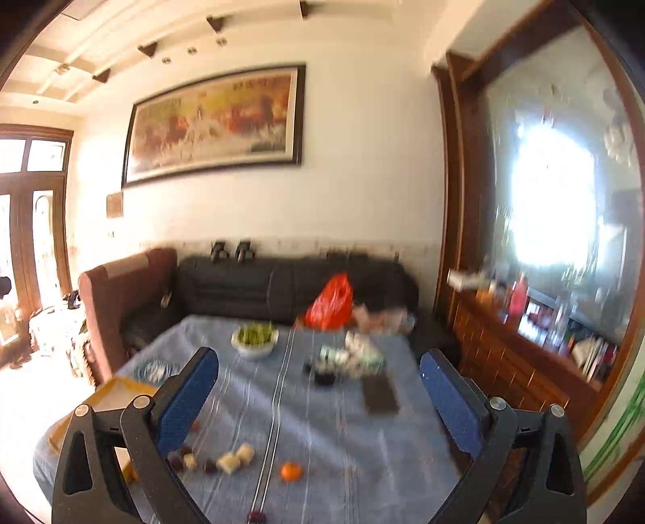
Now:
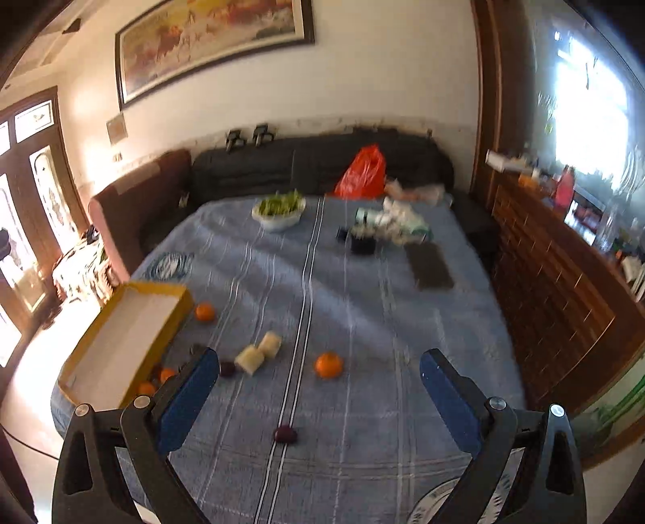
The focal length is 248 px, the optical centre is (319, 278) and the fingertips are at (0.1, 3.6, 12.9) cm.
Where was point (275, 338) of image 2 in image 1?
[249, 449]
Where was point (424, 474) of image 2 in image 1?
out of view
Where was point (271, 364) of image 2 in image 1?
[246, 468]
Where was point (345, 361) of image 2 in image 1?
[305, 469]
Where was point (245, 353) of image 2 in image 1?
[225, 457]
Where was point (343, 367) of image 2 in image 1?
[303, 473]
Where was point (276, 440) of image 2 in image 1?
[249, 520]
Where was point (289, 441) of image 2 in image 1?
[260, 521]
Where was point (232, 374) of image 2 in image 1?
[214, 471]
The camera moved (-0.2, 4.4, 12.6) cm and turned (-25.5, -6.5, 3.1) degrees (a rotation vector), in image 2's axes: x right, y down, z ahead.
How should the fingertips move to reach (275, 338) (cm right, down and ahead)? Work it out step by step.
Same point in image 1: (249, 449)
Lens distortion: too large to triangulate
Estimated depth: about 36.1 cm
Right of the camera: about -6.5 cm
Down from the camera: about 9.1 cm
From the fingertips = (right, down, depth) - fingertips = (-6.5, 9.1, 36.1) - (0.1, 3.6, 12.9) = (-6.6, 5.5, 23.2) cm
Between the fingers? no
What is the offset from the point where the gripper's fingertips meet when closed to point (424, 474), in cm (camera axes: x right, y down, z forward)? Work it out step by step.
Same point in image 1: out of view, so can't triangulate
Estimated depth: about 20.3 cm
Right of the camera: about 12.4 cm
Down from the camera: about 23.0 cm
From the fingertips = (right, down, depth) - fingertips = (12.4, 23.0, 20.3) - (0.1, 3.6, 12.9) = (12.3, 19.4, 7.4) cm
Between the fingers? no
